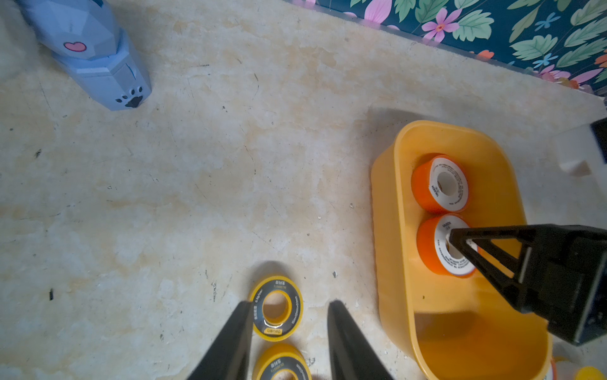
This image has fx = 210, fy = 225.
[INFO] the black-and-yellow spool located at (x=275, y=307) fingertip range: 14 centimetres
